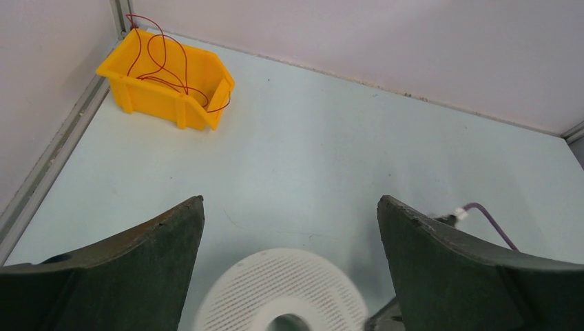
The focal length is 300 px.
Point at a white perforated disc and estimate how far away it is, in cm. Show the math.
Pixel: (282, 282)
Endpoints: (211, 289), (357, 289)
Size in the image = 357 - 211 = 146 px
Actual size ≈ 17.3 cm
Distance from the camera = focal length · actual size / size in the image = 300 · 17.3 / 146 = 35.5 cm
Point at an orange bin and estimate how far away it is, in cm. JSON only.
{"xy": [144, 96], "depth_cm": 44.2}
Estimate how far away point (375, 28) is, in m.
0.614
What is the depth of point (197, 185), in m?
0.451
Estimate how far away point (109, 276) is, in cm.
7.3
